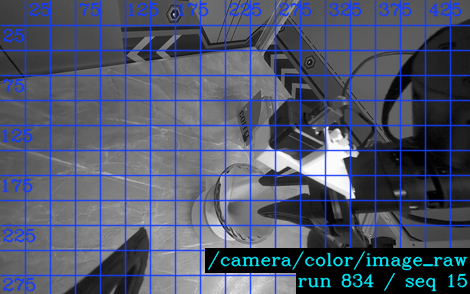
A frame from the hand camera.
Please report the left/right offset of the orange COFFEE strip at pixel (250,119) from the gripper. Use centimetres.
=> 6.8 cm to the right
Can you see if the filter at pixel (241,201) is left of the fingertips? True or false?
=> false
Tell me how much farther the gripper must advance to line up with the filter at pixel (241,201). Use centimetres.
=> about 15.6 cm
